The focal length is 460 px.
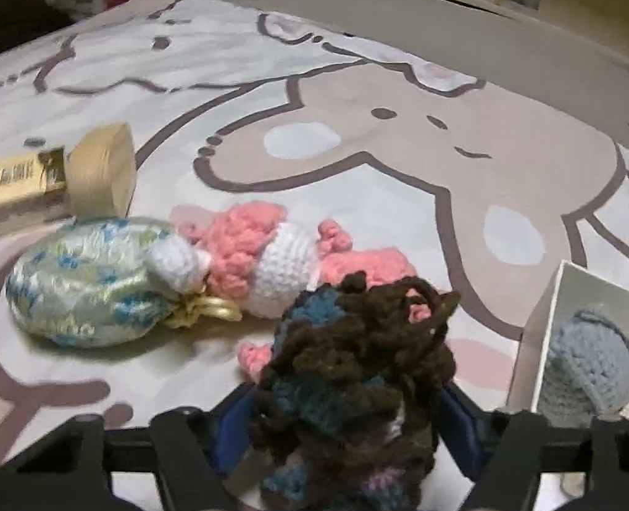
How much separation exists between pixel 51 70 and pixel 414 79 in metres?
0.39

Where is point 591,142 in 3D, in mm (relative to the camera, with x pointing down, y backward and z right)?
(-120, -402, 282)

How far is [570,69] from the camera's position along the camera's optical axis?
677mm

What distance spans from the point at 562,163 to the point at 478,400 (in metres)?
0.27

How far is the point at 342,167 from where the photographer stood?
32.1 cm

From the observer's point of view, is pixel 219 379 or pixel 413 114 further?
pixel 413 114

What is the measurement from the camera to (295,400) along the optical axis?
0.12 m

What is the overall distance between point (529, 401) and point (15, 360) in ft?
0.72

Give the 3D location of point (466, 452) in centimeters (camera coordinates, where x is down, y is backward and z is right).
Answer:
(4.6, -9.7, 3.5)

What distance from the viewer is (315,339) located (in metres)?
0.12

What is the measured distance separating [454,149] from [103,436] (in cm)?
35.1

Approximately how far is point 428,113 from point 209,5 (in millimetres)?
376

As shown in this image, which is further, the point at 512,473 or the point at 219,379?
the point at 219,379

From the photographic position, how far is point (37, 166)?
245 mm

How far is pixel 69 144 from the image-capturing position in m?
0.30

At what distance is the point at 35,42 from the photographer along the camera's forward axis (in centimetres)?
46.2

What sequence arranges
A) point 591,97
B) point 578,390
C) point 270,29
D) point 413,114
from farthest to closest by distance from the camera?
1. point 591,97
2. point 270,29
3. point 413,114
4. point 578,390

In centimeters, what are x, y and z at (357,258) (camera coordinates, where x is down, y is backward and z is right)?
(0.1, -20.8, 2.0)

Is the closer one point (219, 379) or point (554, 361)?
point (554, 361)

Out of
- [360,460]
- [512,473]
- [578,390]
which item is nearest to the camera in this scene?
[512,473]

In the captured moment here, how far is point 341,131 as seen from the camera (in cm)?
35.9

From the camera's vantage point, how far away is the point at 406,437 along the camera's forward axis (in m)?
0.12

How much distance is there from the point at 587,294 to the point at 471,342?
6.6 cm
